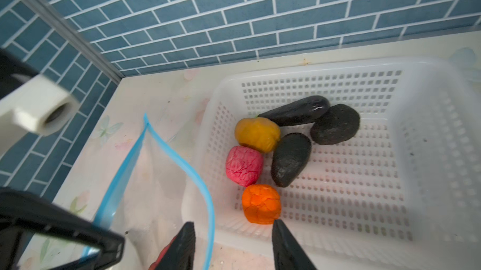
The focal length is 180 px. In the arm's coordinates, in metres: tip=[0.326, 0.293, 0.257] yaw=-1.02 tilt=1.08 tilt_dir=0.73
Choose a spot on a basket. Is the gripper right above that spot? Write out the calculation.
Basket: pixel (426, 153)
Going straight down, the gripper lands at: (279, 244)
Error right in the image ≈ 0.223 m
Error up in the image ≈ 0.097 m
Image right, in the arm's axes = (cos(yaw), sin(yaw)) = (cos(-1.02), sin(-1.02)) = (0.523, -0.852)
Image up, in the arm's axes = (-sin(yaw), cos(yaw)) = (0.852, 0.523)
Move = error right × image right + error up × image up = 0.223 × (0.523, -0.852) + 0.097 × (0.852, 0.523) = (0.199, -0.139) m
New position = tip + move = (0.326, 0.293) + (0.199, -0.139) = (0.525, 0.154) m
Length of the move = √(0.199² + (-0.139)²) = 0.243 m
Lined up (within 0.02 m)? 0.243 ≥ 0.02, so no
